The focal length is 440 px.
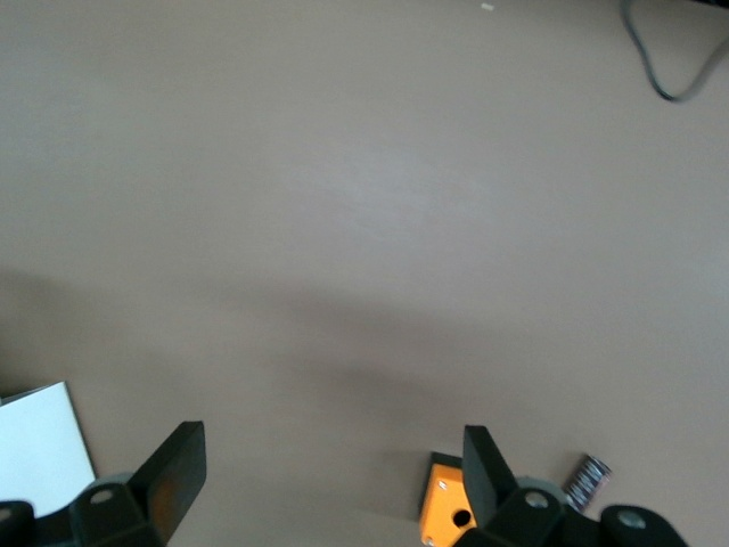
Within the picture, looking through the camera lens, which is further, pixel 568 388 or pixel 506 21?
pixel 568 388

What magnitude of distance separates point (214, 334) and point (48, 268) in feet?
0.710

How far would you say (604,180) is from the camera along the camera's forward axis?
1.632ft

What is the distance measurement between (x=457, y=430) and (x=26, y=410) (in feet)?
1.589

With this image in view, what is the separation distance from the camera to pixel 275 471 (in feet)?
1.771

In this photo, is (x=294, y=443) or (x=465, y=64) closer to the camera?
(x=465, y=64)

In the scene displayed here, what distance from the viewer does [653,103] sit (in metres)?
0.488

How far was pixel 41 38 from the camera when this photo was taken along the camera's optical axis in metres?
0.503

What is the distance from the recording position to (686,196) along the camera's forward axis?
1.629ft

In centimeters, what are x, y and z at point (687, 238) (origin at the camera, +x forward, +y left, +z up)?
(50.1, -36.7, 4.2)

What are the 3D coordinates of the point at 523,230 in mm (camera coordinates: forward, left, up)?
(505, -179, 51)

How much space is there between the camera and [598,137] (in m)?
0.494

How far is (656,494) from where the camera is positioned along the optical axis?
0.528m

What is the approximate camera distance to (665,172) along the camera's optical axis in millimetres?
495

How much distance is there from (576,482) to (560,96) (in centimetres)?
44.5

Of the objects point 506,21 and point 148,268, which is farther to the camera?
point 148,268

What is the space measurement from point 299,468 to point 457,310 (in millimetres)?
273

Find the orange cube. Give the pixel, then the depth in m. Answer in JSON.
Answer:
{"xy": [443, 514], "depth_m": 0.476}
